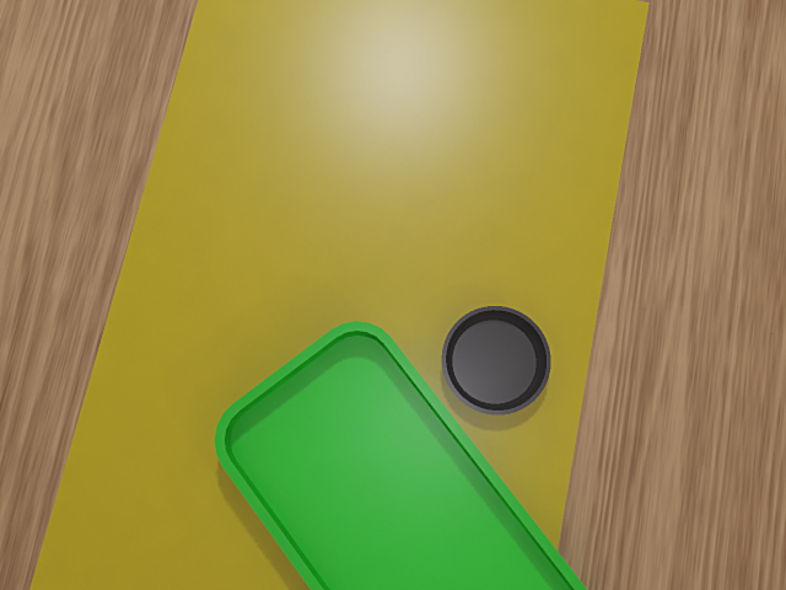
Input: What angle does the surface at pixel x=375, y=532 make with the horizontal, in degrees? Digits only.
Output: 0
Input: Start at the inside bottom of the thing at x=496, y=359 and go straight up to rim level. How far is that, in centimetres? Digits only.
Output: 1.2
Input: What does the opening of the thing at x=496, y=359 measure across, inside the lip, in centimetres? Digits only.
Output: 7.5
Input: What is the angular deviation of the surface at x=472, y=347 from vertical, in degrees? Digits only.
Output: 90
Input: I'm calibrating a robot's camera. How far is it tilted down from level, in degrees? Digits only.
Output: 79
